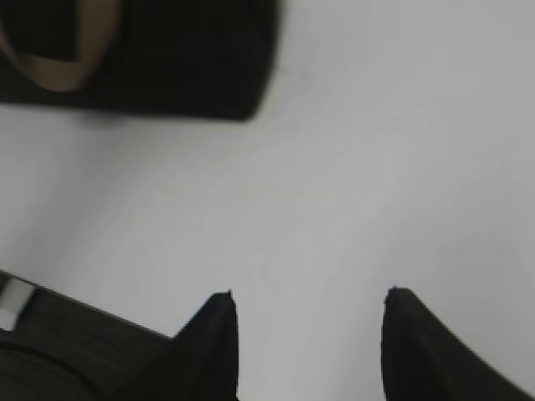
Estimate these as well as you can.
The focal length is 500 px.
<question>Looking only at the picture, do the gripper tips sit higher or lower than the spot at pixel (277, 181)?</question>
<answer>lower</answer>
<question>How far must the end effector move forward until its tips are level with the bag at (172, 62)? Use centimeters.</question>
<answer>26.7 cm</answer>
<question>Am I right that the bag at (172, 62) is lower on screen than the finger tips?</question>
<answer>no</answer>
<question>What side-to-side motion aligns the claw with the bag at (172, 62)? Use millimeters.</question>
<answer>91 mm left</answer>
